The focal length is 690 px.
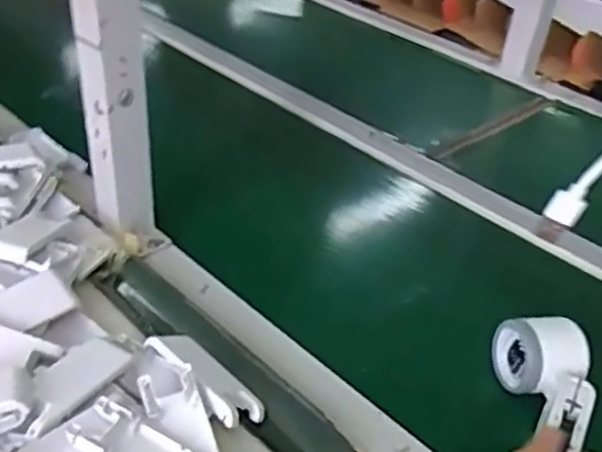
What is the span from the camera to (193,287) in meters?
0.614

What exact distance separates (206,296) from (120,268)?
0.083 meters

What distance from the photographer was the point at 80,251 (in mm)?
585

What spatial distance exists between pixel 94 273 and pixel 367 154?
1.277 ft

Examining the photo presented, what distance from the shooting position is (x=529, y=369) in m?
0.526

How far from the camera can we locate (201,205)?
69.7cm

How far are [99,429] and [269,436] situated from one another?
0.409 ft

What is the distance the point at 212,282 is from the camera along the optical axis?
2.067 ft

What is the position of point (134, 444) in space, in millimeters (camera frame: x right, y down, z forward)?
(-108, 141, 435)

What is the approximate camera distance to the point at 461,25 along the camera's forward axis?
119.5 centimetres

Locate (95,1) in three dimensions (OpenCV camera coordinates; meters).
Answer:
(-0.158, -0.171, 0.536)

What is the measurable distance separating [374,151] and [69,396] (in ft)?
1.713

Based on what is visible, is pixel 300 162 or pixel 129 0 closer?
pixel 129 0

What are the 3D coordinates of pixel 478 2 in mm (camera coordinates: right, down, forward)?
(295, -372, 1189)

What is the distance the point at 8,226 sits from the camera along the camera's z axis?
604 millimetres

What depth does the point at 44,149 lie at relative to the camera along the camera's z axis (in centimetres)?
72.0

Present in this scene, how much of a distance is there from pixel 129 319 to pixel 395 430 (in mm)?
242

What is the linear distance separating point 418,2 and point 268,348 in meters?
0.866

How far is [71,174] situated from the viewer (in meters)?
0.742
